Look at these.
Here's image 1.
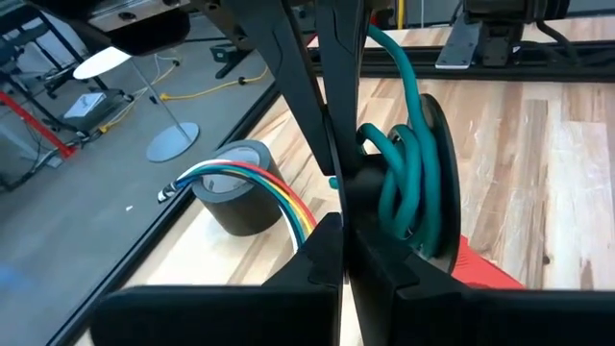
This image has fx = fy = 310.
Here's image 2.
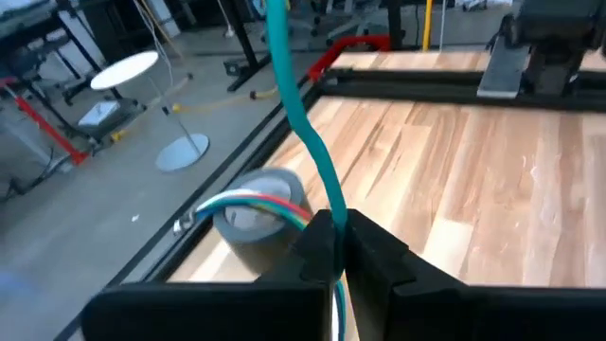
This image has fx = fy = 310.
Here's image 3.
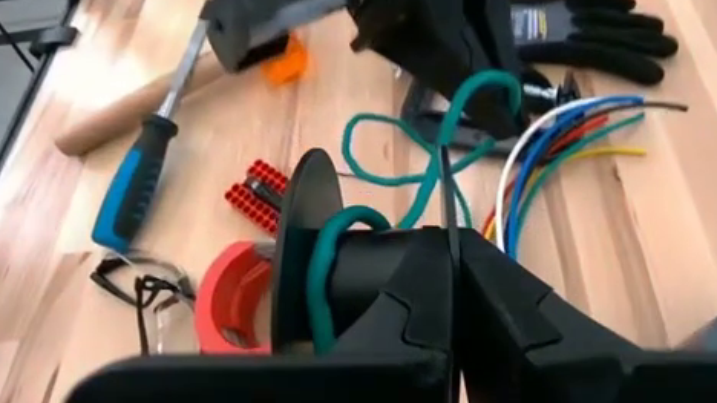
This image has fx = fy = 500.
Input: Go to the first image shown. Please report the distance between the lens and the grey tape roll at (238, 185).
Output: 14.2 inches
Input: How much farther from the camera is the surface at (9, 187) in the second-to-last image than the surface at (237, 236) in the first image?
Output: 81.1 inches
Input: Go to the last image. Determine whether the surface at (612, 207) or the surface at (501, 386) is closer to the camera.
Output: the surface at (501, 386)
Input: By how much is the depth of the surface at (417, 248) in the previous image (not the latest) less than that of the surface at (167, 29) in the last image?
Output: 10.0 inches
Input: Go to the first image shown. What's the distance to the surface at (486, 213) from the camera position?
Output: 13.2 inches
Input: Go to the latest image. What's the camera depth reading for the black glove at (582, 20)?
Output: 16.6 inches
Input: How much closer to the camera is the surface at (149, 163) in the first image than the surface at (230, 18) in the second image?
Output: 22.8 inches
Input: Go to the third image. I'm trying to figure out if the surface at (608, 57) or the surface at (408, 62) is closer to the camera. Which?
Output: the surface at (408, 62)
